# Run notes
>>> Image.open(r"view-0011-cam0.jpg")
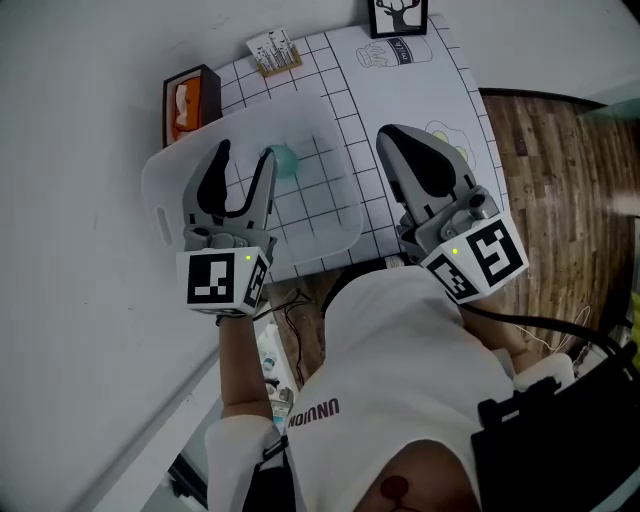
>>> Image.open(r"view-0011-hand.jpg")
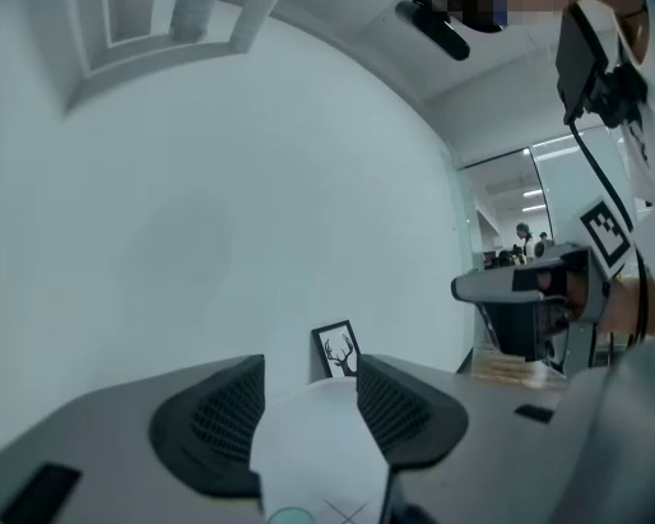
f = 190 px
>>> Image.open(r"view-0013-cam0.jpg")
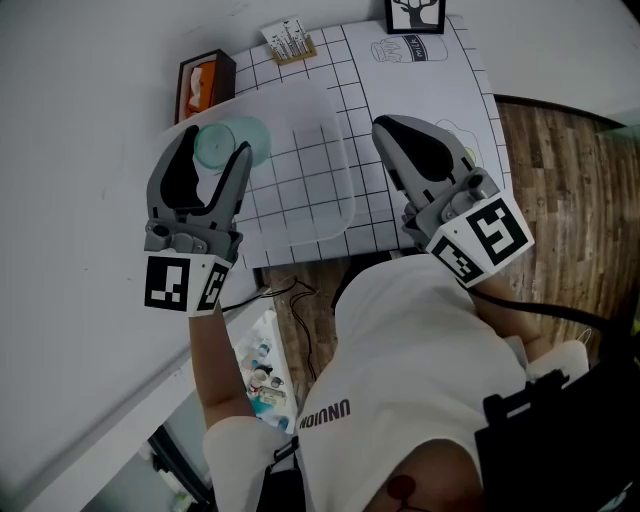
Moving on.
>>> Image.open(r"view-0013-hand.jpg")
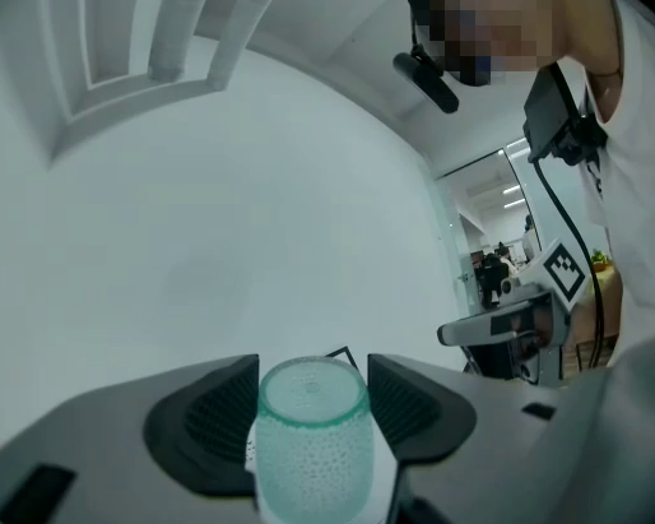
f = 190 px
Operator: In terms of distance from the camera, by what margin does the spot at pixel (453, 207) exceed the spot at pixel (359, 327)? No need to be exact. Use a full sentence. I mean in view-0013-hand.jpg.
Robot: The front-to-back separation from the spot at pixel (359, 327) back to the spot at pixel (453, 207) is 44 inches.
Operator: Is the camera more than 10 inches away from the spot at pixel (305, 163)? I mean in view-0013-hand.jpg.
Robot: Yes.
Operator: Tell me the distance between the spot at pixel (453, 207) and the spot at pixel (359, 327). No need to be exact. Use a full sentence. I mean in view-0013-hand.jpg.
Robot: The distance separating the spot at pixel (453, 207) and the spot at pixel (359, 327) is roughly 72 inches.
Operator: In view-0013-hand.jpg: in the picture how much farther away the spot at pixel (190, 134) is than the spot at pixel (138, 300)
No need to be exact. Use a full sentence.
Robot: Behind the spot at pixel (138, 300), at a greater camera distance, sits the spot at pixel (190, 134), by 6 inches.
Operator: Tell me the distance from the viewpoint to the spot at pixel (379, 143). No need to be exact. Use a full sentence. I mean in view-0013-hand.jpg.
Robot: The image puts the spot at pixel (379, 143) at a depth of 51 inches.
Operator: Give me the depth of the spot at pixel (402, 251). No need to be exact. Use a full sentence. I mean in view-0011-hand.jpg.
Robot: The distance between the camera and the spot at pixel (402, 251) comes out to 34 inches.
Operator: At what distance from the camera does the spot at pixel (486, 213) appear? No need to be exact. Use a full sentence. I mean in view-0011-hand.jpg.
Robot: The z-distance from the camera to the spot at pixel (486, 213) is 122 inches.
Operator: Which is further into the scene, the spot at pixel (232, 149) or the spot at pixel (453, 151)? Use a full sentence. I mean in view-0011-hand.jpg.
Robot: Comparing how far the spot at pixel (232, 149) and the spot at pixel (453, 151) are from the camera, the farther is the spot at pixel (453, 151).
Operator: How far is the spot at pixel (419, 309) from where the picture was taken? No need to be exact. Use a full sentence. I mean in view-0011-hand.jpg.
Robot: From the lens, the spot at pixel (419, 309) is about 36 inches away.
